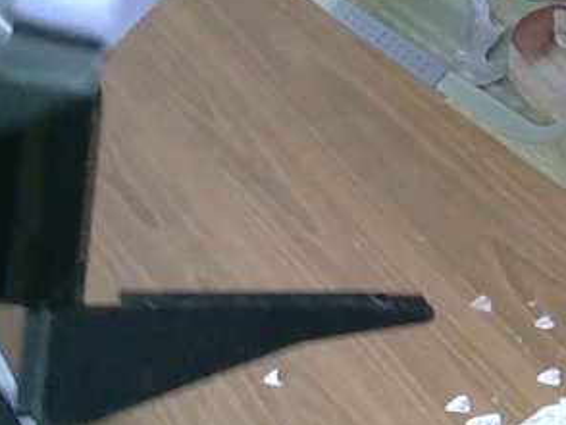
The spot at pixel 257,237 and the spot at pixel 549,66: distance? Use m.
0.195 m
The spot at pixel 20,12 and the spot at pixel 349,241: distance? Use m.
0.363 m
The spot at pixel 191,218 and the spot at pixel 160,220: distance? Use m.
0.023 m
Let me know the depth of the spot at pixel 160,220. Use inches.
19.7 in
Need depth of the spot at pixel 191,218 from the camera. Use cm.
48.8 cm
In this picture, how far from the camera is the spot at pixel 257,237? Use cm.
45.8 cm
